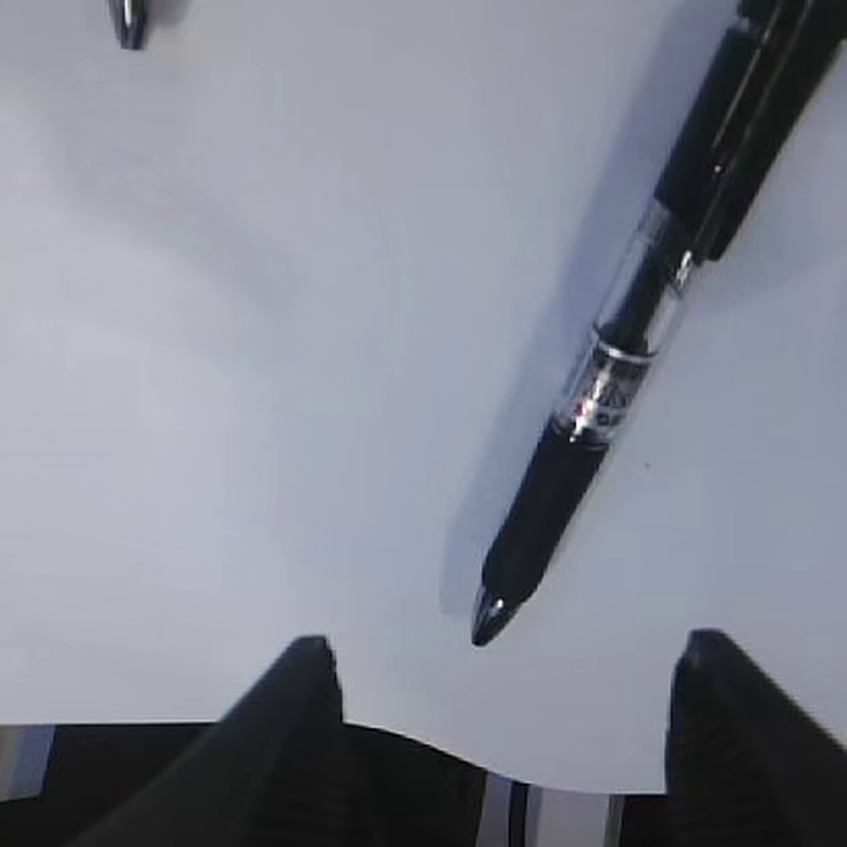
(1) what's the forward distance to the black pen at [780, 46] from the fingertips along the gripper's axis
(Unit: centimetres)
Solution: Looks like 4.5 centimetres.
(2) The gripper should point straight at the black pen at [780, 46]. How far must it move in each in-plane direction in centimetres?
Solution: It needs 3.9 centimetres to the right and 6.7 centimetres up.
